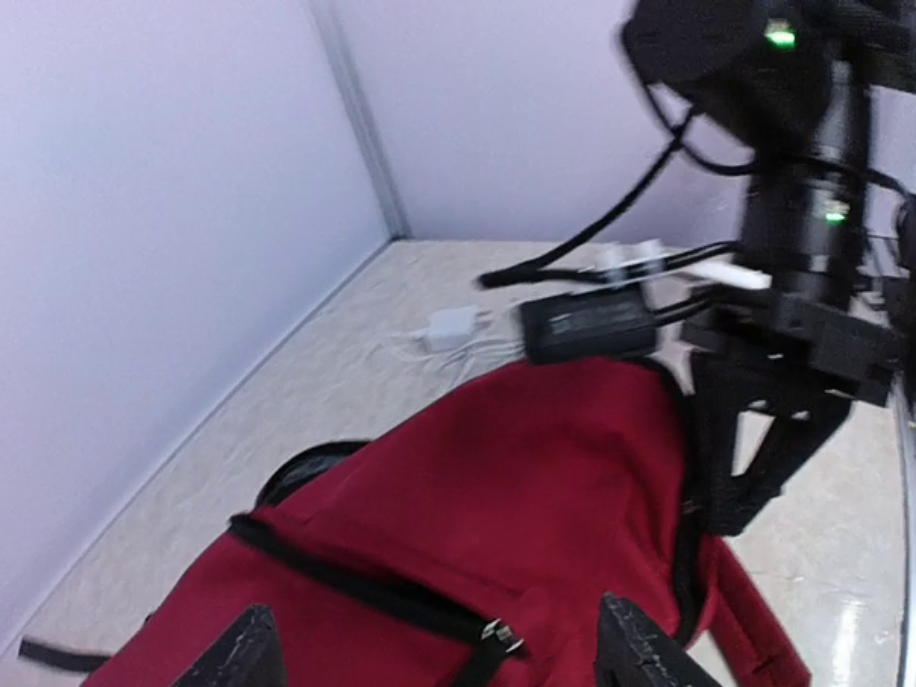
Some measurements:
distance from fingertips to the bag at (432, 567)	129 mm.
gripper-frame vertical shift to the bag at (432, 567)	Down: 87 mm.
